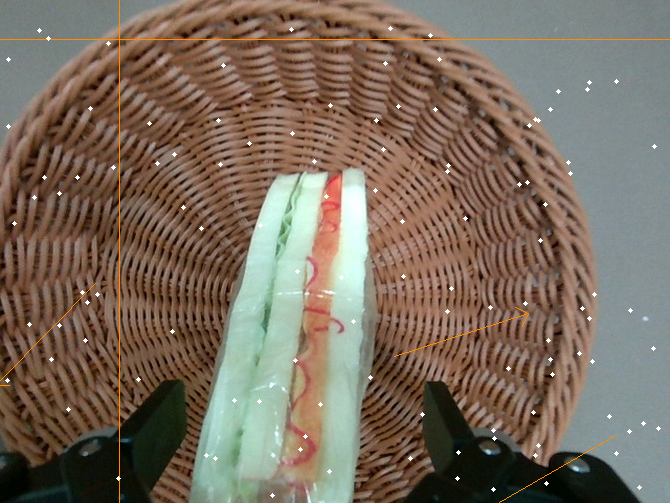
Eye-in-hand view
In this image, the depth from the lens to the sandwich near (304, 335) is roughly 143mm.
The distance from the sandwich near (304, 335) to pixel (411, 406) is 121mm.
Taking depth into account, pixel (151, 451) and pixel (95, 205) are 151mm apart.
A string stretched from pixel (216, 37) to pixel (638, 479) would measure 347mm.
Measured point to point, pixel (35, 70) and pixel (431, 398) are 275mm apart.
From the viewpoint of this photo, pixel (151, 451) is 121mm away.
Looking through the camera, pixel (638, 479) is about 252mm away.
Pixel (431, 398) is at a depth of 132mm.
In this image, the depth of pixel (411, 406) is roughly 234mm.
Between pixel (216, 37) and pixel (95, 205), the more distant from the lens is pixel (95, 205).
